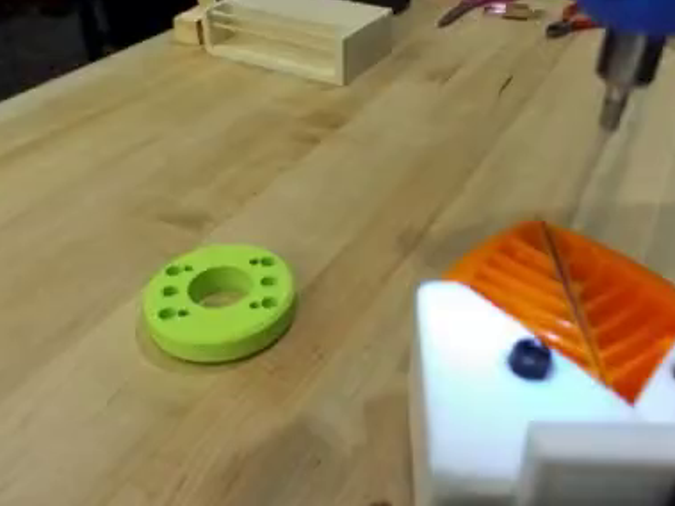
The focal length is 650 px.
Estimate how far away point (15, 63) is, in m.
2.91
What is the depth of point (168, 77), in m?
0.69
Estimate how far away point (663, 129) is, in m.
0.61
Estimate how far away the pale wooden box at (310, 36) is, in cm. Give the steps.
Actual size ~ 21.2 cm
Edge pixels: (206, 16), (388, 51)
Size in the image = sqrt((388 - 206)**2 + (51 - 16)**2) = 185 px
Distance from the camera = focal length * actual size / size in the image = 650 * 21.2 / 185 = 74.5 cm
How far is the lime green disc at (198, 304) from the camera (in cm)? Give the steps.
Actual size ~ 8.7 cm
Edge pixels: (143, 304), (294, 304)
Size in the image = 294 - 143 = 151 px
Distance from the camera = focal length * actual size / size in the image = 650 * 8.7 / 151 = 37.5 cm
